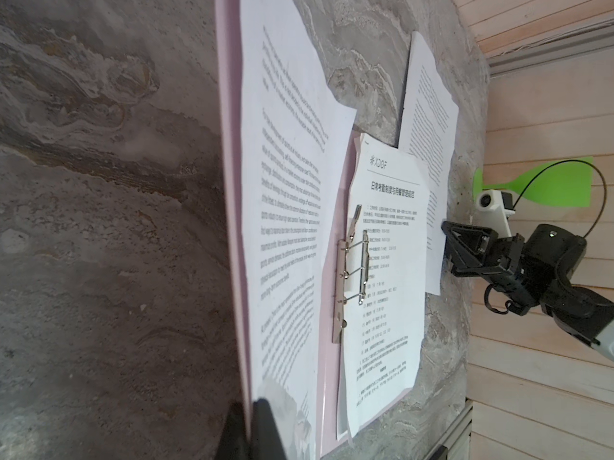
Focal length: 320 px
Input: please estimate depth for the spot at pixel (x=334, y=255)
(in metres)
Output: The camera depth at the spot at pixel (x=334, y=255) is 0.324 meters.
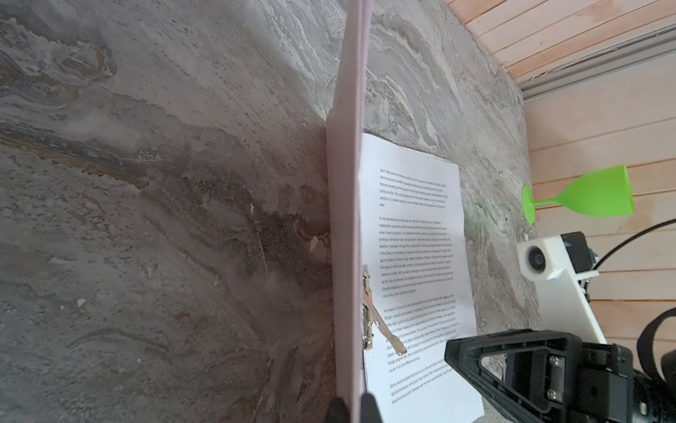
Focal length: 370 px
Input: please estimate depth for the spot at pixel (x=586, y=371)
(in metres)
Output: The camera depth at the spot at pixel (x=586, y=371) is 0.259 meters.
